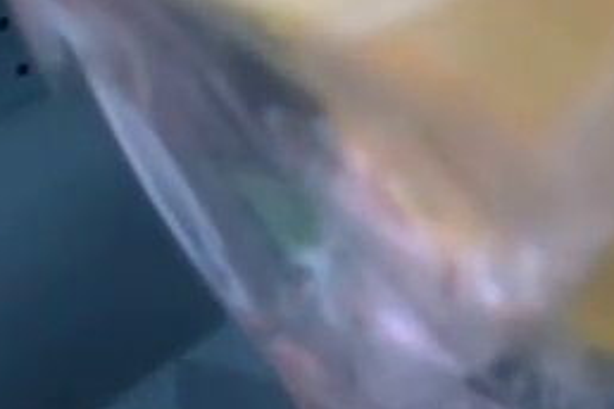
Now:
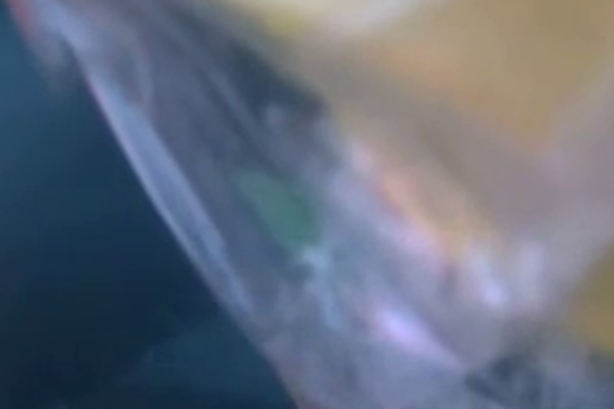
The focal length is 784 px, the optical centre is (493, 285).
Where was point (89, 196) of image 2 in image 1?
[27, 296]
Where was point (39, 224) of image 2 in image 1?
out of view
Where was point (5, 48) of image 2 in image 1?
out of view
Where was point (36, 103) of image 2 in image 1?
out of view
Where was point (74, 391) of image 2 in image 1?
out of view
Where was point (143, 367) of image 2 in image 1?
out of view
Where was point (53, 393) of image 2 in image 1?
out of view
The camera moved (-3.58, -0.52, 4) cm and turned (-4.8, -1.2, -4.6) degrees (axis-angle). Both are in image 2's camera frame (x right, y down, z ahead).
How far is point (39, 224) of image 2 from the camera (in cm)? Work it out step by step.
Match in image 1: out of view, so can't triangulate
Depth by eye ≈ 24.8 cm
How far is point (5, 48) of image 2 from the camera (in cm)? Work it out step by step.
Match in image 1: out of view, so can't triangulate
Depth by eye ≈ 27.6 cm
